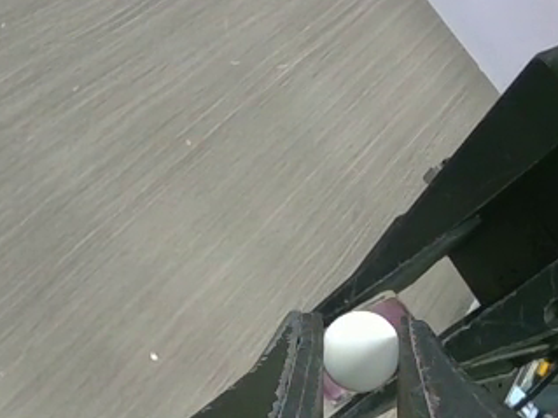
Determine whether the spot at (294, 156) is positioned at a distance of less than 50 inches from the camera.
Yep.

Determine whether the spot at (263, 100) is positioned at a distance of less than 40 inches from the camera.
Yep.

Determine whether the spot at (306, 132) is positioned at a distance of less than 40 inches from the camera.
Yep.

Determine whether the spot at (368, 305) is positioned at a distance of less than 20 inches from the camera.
Yep.

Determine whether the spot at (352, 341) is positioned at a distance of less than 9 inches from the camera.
Yep.

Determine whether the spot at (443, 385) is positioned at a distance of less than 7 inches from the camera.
Yep.

